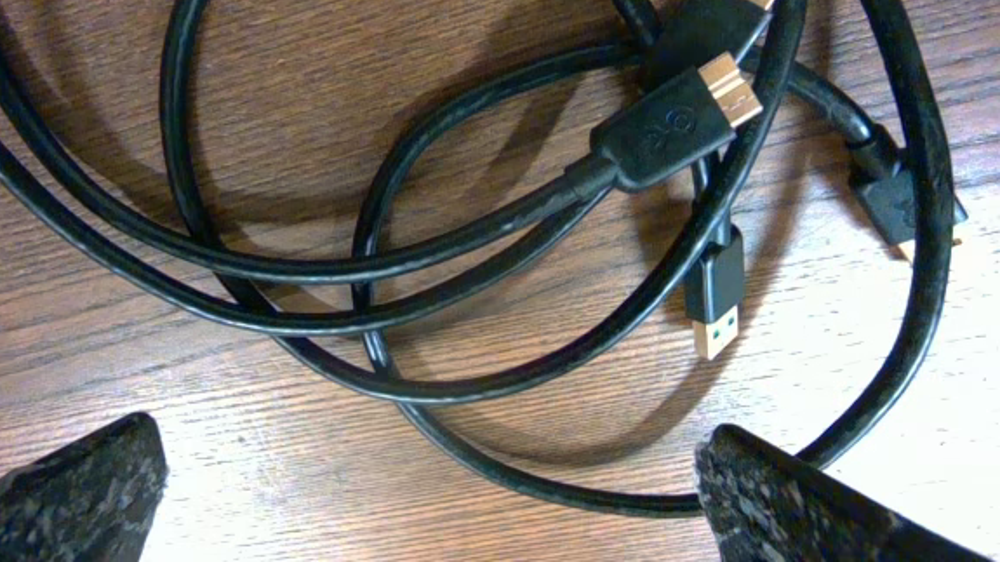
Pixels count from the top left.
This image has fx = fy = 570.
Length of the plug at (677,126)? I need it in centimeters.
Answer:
2.6 cm
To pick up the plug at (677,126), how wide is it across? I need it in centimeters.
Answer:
1.4 cm
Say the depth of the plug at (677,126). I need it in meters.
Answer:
0.100 m
